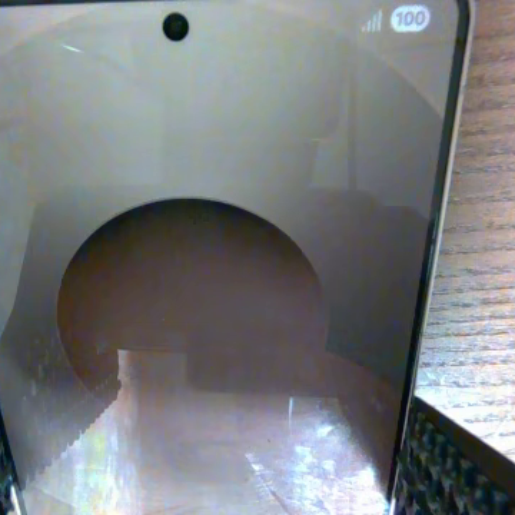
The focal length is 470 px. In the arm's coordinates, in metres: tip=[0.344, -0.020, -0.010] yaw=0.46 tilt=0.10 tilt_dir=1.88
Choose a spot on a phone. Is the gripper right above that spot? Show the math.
Phone: at (189, 148)
Going straight down, the gripper lands at: (209, 422)
Error right in the image ≈ -0.003 m
Error up in the image ≈ 0.056 m
Image right, in the arm's axes = (cos(yaw), sin(yaw)) = (cos(0.46), sin(0.46)) = (0.896, 0.444)
Image up, in the arm's axes = (-sin(yaw), cos(yaw)) = (-0.444, 0.896)
Move = error right × image right + error up × image up = -0.003 × (0.896, 0.444) + 0.056 × (-0.444, 0.896) = (-0.028, 0.049) m
Target = tip + move = (0.344, -0.020) + (-0.028, 0.049) = (0.316, 0.029) m
Length of the move = √((-0.028)² + 0.049²) = 0.056 m
Lined up (within 0.02 m)? 0.056 ≥ 0.02, so no
